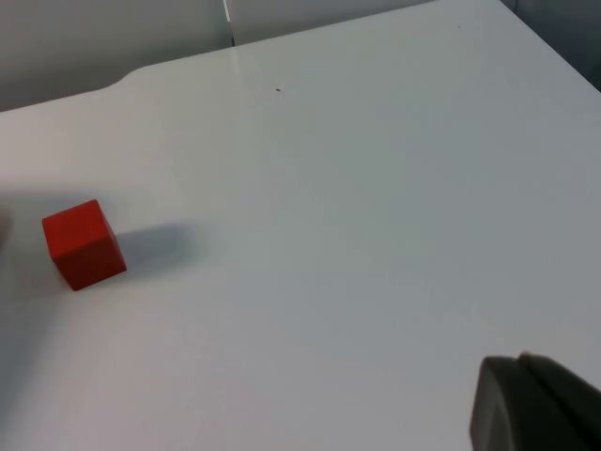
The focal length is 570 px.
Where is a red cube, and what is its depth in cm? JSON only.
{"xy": [86, 256], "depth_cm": 48.8}
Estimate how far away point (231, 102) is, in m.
0.676
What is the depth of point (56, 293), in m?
0.510
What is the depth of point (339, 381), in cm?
43.2
